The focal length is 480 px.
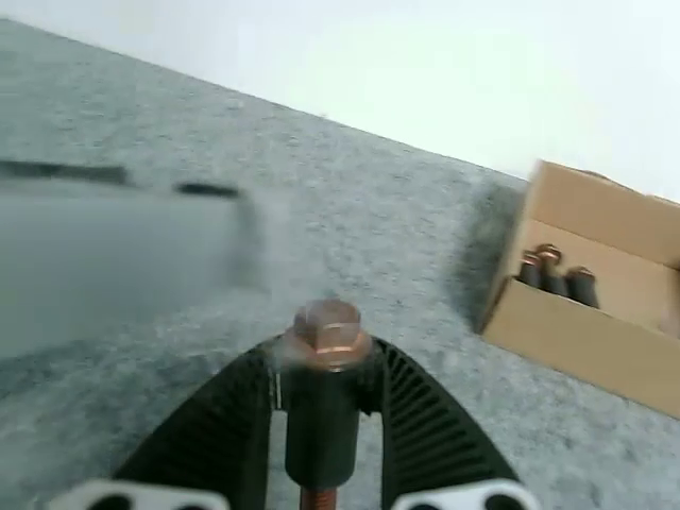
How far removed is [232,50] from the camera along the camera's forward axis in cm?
46.9

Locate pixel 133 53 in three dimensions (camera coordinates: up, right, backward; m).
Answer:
(0.215, -0.233, -0.512)

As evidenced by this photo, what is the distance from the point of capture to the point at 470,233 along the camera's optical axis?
356 millimetres

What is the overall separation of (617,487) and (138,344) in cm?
23.4

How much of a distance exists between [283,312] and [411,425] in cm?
18.2

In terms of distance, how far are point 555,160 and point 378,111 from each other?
16.4 centimetres

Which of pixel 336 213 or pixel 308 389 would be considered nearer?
pixel 308 389

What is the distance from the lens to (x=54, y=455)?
0.626ft

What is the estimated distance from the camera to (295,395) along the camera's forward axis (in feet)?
0.342

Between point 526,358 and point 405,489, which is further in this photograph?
point 526,358

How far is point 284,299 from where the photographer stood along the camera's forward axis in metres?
0.275

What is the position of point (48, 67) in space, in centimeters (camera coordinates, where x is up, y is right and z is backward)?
(18.2, -29.3, -46.3)

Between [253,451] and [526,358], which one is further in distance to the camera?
[526,358]

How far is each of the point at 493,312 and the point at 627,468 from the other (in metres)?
0.093

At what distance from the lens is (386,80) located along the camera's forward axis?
0.432 m

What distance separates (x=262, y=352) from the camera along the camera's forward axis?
0.110 m

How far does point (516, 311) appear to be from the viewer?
25.3 centimetres

